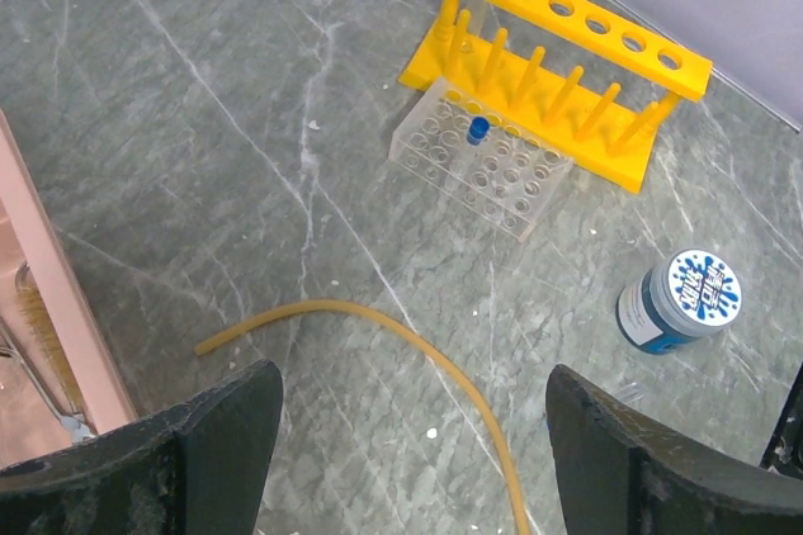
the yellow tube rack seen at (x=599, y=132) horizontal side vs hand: right
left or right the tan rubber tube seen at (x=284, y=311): left
